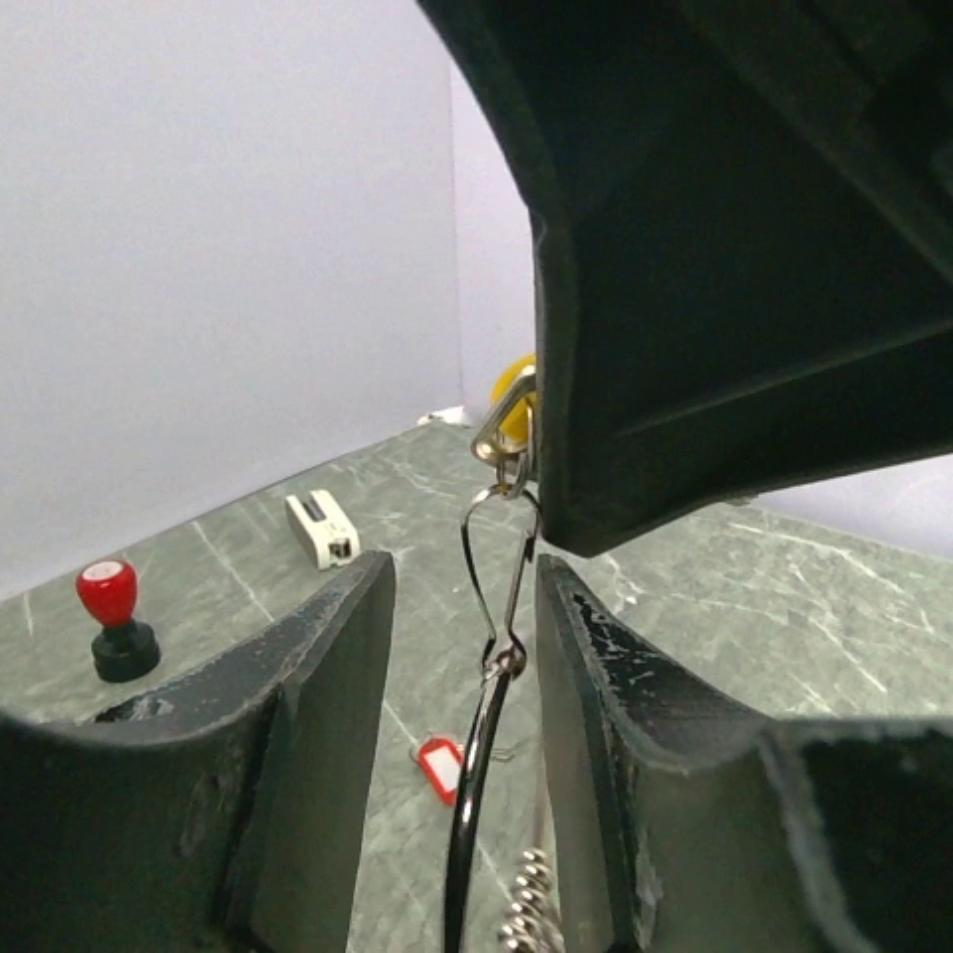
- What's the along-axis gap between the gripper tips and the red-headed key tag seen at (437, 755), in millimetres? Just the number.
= 83
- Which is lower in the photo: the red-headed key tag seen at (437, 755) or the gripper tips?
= the red-headed key tag seen at (437, 755)
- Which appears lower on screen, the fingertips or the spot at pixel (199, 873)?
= the spot at pixel (199, 873)
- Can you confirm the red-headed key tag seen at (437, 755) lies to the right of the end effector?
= no
